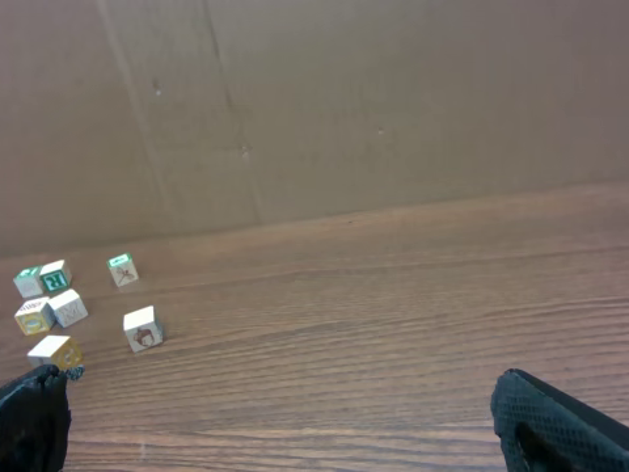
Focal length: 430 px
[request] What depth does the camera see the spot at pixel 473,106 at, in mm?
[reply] That's 550 mm.
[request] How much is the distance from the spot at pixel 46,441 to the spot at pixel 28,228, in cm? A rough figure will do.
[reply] They're about 78 cm apart.
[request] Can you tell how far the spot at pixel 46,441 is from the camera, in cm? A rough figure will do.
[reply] It's 8 cm away.
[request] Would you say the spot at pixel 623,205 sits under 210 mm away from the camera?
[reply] No.
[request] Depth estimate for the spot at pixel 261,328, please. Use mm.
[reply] Estimated at 418 mm.
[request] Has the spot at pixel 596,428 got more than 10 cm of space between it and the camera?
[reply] No.
